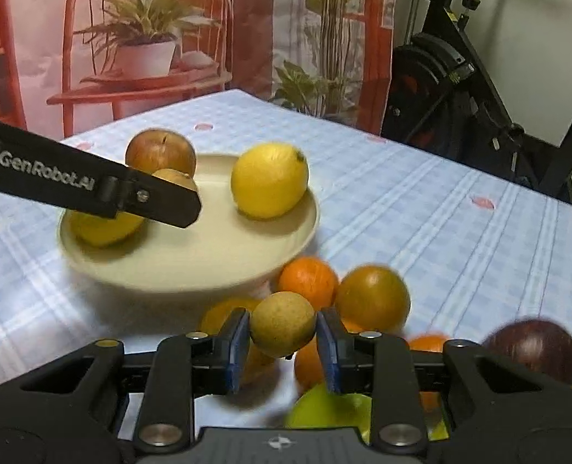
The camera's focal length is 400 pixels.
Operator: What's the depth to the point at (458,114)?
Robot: The point at (458,114) sits about 1.073m away.
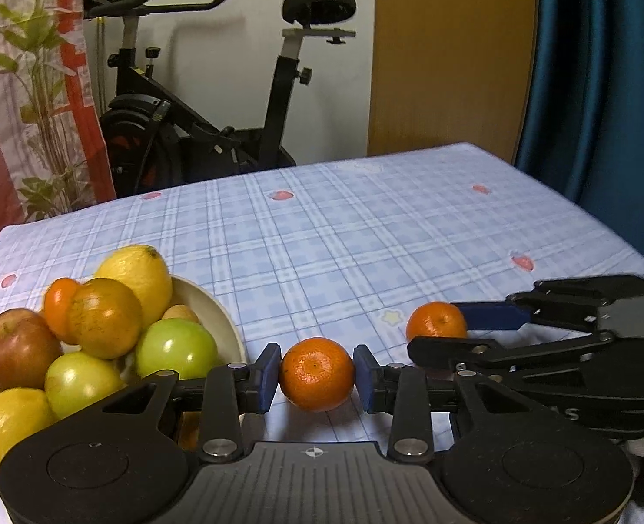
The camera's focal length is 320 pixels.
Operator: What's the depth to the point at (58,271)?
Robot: The point at (58,271) sits about 0.252m away.
